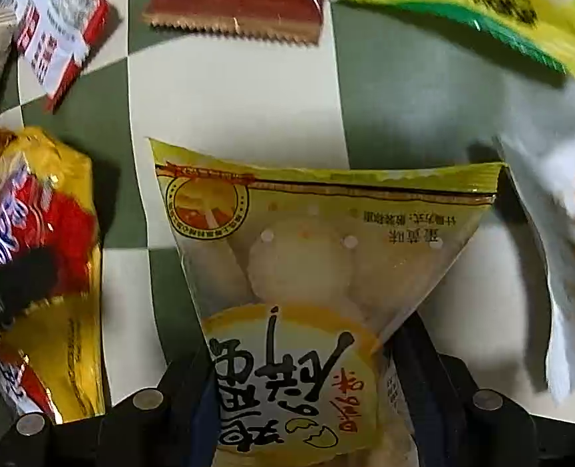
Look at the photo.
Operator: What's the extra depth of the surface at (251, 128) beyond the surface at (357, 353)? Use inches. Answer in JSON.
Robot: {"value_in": 1.0}
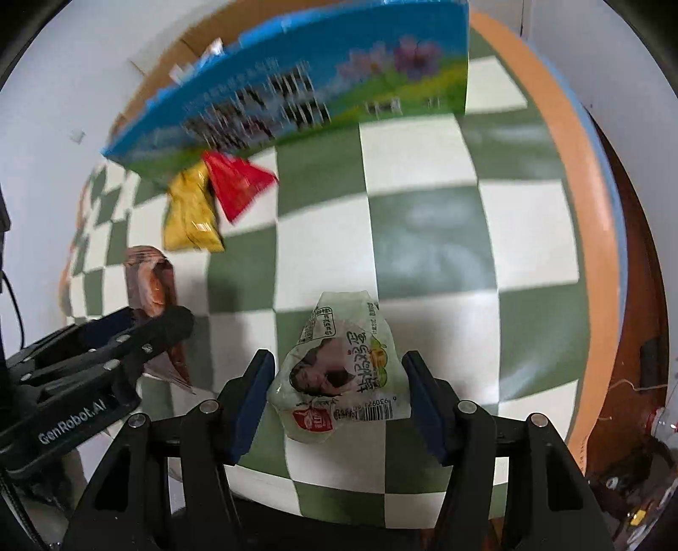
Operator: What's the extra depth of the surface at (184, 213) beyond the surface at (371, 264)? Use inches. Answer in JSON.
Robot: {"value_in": 1.8}
